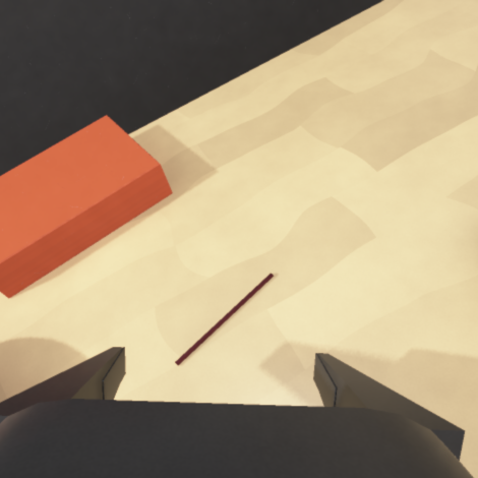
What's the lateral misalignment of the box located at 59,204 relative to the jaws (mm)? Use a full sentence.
The side offset from the fingertips to the box located at 59,204 works out to 116 mm left.
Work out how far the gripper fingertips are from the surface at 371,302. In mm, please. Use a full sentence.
Measured at the fingertips, my distance to the surface at 371,302 is 97 mm.
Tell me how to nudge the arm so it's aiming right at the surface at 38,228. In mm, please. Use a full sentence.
To aim the arm at the surface at 38,228, jog it 126 mm left and 48 mm up.
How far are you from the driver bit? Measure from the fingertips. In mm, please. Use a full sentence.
Measured at the fingertips, my distance to the driver bit is 56 mm.
